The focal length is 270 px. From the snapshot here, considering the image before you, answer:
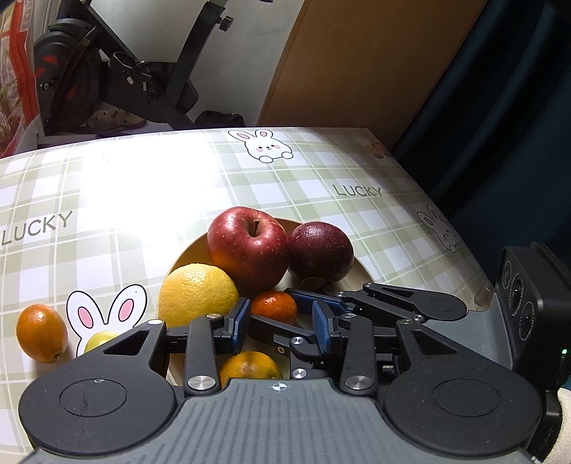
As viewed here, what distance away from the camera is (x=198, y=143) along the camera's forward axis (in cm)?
31.8

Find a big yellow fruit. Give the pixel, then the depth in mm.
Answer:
(196,292), 151 mm

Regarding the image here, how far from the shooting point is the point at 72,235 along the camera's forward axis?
0.630ft

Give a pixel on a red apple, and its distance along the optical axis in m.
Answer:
(248, 250), 0.177 m

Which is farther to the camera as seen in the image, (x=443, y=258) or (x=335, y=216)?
(x=443, y=258)

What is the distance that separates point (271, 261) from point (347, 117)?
1.491 feet

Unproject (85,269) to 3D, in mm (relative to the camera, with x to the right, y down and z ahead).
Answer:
(-164, 24, 181)

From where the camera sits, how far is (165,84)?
2.389 feet

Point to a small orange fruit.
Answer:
(41, 332)

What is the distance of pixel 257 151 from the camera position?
34.2 centimetres

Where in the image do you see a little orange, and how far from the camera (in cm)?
(273, 306), 17.9 cm

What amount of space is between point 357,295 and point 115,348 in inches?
6.28

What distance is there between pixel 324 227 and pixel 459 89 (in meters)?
0.471

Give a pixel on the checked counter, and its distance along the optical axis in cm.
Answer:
[142,200], 24.1 cm

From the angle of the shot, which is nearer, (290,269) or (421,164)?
(290,269)

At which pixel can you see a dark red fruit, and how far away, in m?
(321,250), 0.199 m

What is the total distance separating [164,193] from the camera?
25.4cm

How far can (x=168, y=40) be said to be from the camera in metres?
0.797

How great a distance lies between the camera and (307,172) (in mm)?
347

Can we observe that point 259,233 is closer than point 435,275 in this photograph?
Yes

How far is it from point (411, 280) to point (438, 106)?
0.393 metres

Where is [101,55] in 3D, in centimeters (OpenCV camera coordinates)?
(-64.3, -66.5, 61.8)

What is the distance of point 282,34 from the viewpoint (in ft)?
2.696
